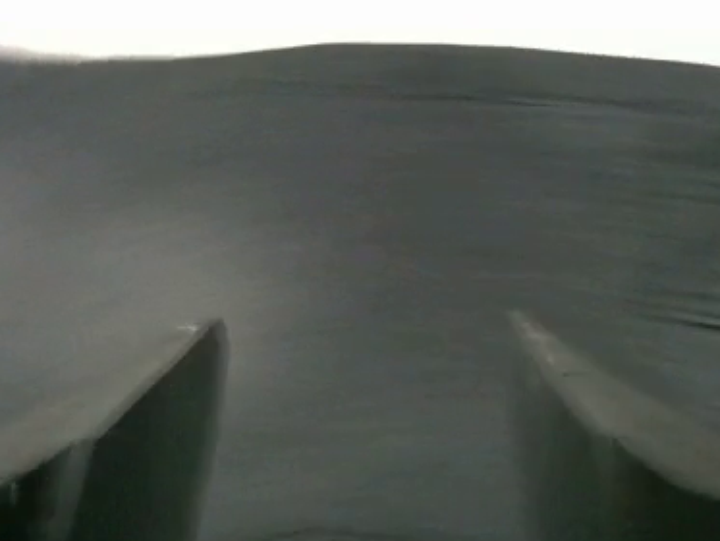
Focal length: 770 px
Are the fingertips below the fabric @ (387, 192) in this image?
Yes.

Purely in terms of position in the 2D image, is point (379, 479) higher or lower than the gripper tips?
Lower.

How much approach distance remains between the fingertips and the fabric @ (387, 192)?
0.106 meters.

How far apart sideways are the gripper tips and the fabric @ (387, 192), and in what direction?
Right: 0.005 meters.

